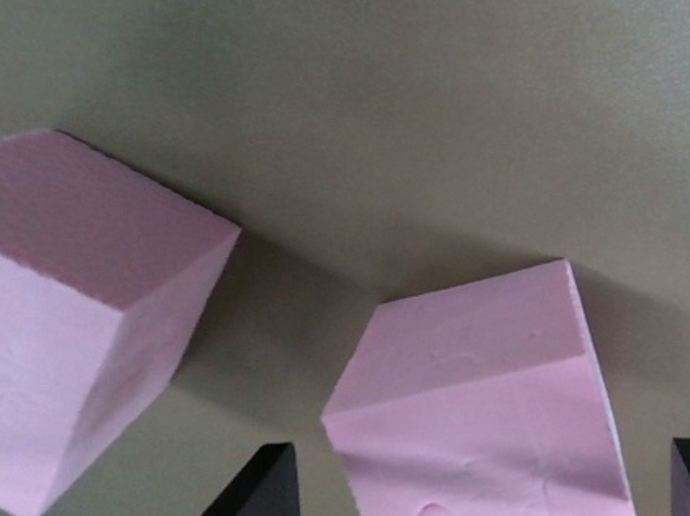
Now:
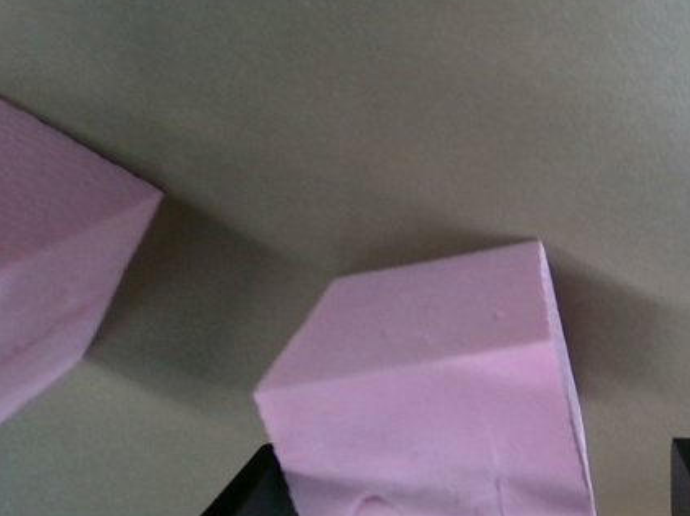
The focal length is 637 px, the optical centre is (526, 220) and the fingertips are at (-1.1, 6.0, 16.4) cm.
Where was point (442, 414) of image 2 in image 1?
[494, 426]
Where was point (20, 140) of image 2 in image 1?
[117, 187]
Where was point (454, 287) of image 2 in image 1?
[496, 307]
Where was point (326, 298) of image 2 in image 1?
[374, 326]
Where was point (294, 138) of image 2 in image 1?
[357, 172]
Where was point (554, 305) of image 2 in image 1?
[583, 319]
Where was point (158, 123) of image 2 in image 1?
[235, 165]
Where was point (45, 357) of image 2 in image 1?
[144, 385]
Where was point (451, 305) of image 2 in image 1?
[495, 324]
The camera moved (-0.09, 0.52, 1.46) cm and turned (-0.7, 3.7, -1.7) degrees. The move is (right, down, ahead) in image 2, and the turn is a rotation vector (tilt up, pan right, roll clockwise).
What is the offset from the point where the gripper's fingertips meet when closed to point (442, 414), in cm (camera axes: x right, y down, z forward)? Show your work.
In image 1: (494, 426)
Lens distortion: small
Corrected for the turn = (494, 426) rotated by (0.7, -3.7, 1.7) degrees = (447, 417)
Disparity in x = 447 − 442 = 5 px, too small to triangulate
Depth by eye ≈ 12.7 cm
Right of the camera = (x − centre x) × depth / focal length = (442 − 526) × 12.7 / 637 = -1.7 cm
Down from the camera = (y − centre y) × depth / focal length = (414 − 220) × 12.7 / 637 = 3.9 cm
From the fingertips = (right, down, depth) − fingertips = (-1.7, 3.9, 12.7) − (-1.1, 6.0, 16.4) = (-0.6, -2.1, -3.7) cm
Between the fingers? no
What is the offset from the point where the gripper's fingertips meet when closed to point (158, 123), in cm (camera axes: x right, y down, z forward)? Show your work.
In image 1: (235, 165)
Lens distortion: small
Corrected for the turn = (235, 165) rotated by (0.7, -3.7, 1.7) degrees = (185, 146)
Disparity in x = 185 − 158 = 27 px
Pixels from centre = 185 − 526 = -341 px
Depth = (focal length × move right − pixels from centre × move ahead) / disparity = (637 × (-0.09) − (-341) × 1.46) / 27 = (-57.33 − (-497.86)) / 27 = 440.53 / 27 = 16.3 cm
Right of the camera = (x − centre x) × depth / focal length = (158 − 526) × 16.3 / 637 = -9.4 cm
Down from the camera = (y − centre y) × depth / focal length = (123 − 220) × 16.3 / 637 = -2.5 cm
From the fingertips = (right, down, depth) − fingertips = (-9.4, -2.5, 16.3) − (-1.1, 6.0, 16.4) = (-8.3, -8.5, -0.1) cm
Between the fingers? no
